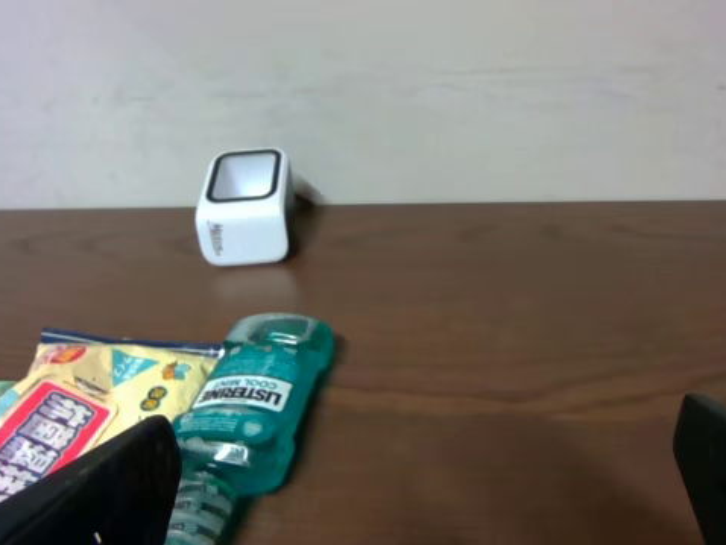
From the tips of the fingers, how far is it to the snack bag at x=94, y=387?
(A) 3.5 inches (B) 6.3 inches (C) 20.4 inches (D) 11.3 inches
D

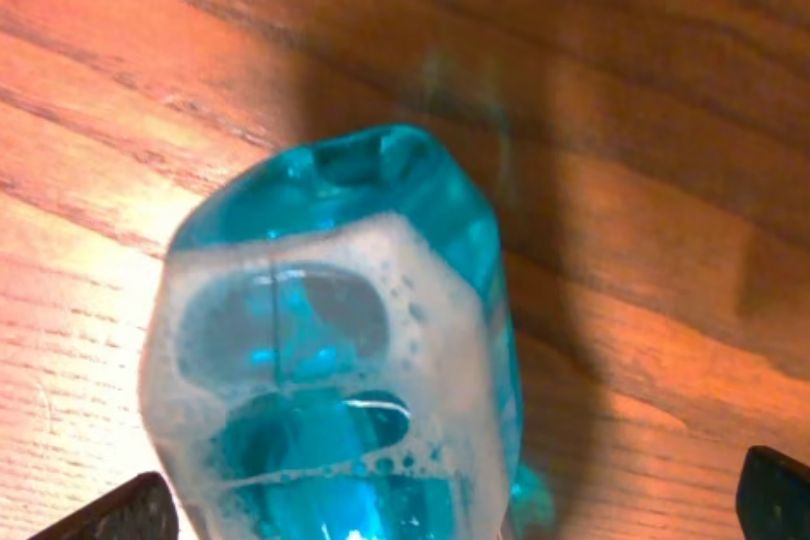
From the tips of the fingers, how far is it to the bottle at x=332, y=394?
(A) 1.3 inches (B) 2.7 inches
A

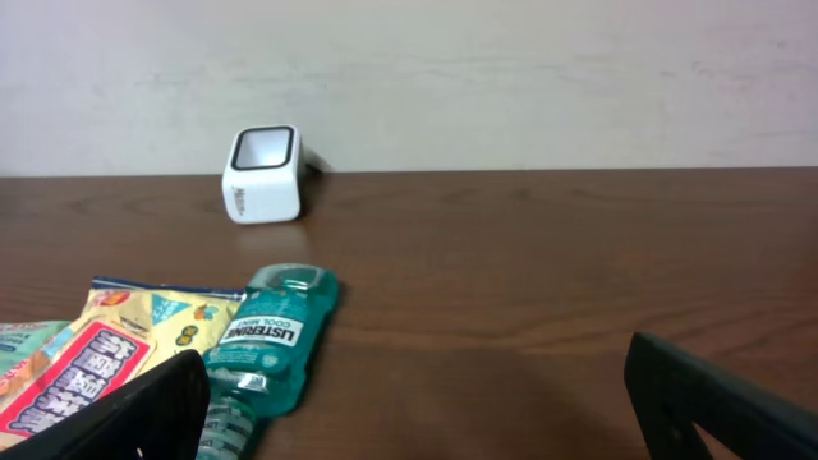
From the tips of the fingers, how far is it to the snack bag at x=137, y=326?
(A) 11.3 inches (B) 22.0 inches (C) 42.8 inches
A

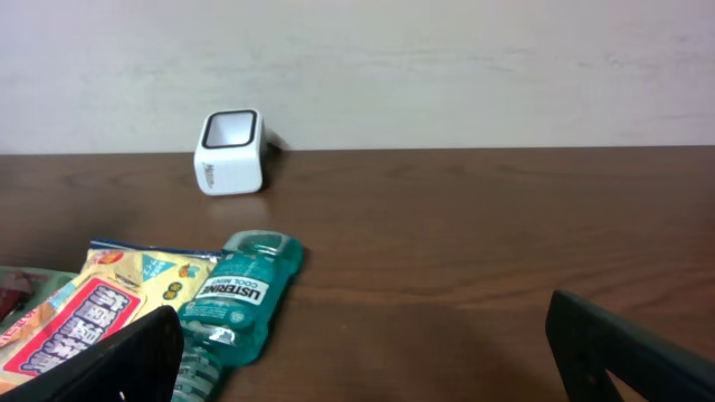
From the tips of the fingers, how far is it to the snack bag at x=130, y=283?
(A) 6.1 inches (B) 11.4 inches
B

